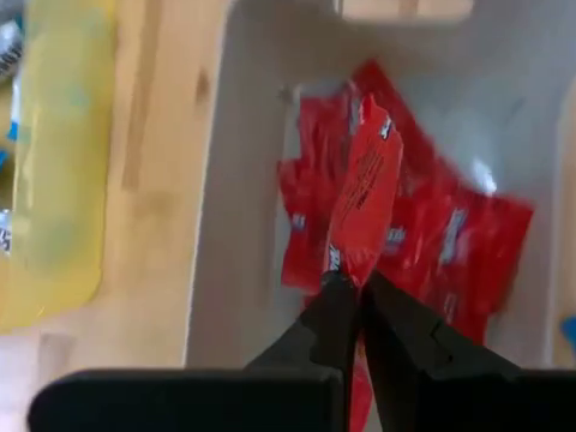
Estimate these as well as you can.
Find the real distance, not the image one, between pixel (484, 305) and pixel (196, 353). approximately 0.130 m
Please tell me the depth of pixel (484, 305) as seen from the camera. approximately 0.175 m
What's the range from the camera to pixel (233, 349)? approximately 0.186 m
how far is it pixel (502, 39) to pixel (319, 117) approximately 0.091 m
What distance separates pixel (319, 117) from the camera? approximately 0.206 m
